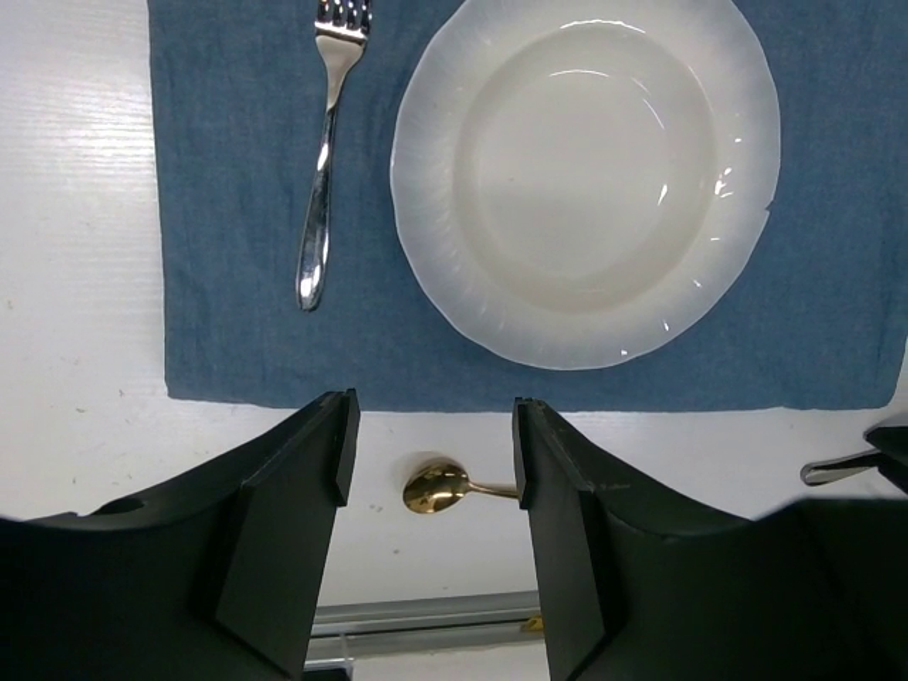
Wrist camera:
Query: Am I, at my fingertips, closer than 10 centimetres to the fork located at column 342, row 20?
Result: no
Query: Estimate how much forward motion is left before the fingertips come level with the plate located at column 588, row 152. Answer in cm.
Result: 20.0 centimetres in the pointing direction.
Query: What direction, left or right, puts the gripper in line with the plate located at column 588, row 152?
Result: That's right.
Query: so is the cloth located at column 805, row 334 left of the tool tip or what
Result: no
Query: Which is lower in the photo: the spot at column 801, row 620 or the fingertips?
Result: In the photo, the spot at column 801, row 620 appears lower than the fingertips.
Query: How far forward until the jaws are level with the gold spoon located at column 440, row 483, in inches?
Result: 3.2 inches in the pointing direction.
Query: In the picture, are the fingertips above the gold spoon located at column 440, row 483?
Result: Yes.
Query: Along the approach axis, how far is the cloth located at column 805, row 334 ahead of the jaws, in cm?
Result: Around 16.3 centimetres forward.
